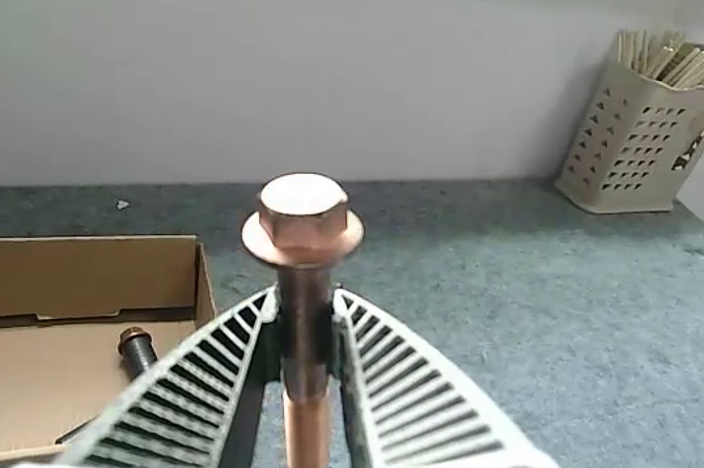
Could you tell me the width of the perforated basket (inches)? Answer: 5.5
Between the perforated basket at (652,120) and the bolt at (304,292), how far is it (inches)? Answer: 24.1
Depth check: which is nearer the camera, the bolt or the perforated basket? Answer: bolt
